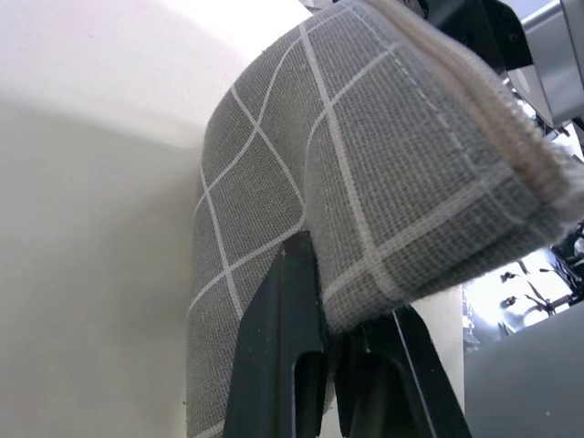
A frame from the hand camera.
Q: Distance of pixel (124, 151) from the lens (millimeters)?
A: 175 millimeters
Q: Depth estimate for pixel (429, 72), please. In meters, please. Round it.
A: 0.07 meters
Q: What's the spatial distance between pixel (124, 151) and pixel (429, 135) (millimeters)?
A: 155 millimeters
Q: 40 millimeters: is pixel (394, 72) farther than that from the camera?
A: Yes
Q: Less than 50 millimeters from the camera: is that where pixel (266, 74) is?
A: No
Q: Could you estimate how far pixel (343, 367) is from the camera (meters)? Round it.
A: 0.06 meters
